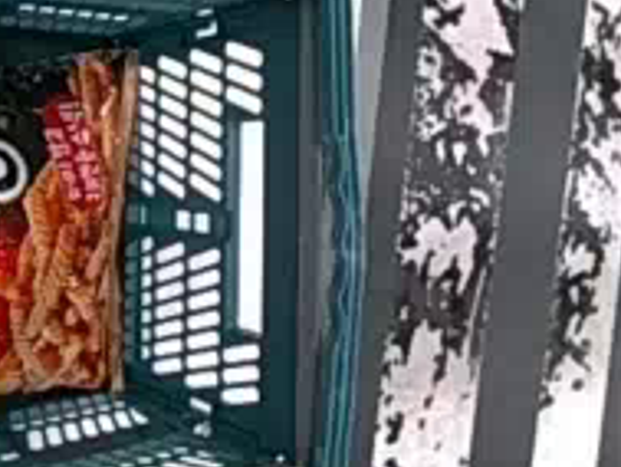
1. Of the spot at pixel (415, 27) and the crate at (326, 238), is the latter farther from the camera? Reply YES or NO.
NO
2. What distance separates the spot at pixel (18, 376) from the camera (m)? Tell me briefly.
Roughly 0.300 m from the viewpoint.
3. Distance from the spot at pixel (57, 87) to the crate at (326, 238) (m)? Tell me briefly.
About 0.139 m.
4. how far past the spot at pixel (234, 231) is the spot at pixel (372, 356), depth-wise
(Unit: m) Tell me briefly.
Roughly 1.424 m.
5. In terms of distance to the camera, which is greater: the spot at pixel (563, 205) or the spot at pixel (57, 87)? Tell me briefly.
The more distant is the spot at pixel (563, 205).
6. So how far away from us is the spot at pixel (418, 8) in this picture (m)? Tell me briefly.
1.724 m or so.
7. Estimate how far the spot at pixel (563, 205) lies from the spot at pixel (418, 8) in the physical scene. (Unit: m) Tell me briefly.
Roughly 0.840 m in a straight line.
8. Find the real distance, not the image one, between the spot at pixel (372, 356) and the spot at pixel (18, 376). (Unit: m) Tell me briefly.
I'd say 1.474 m.
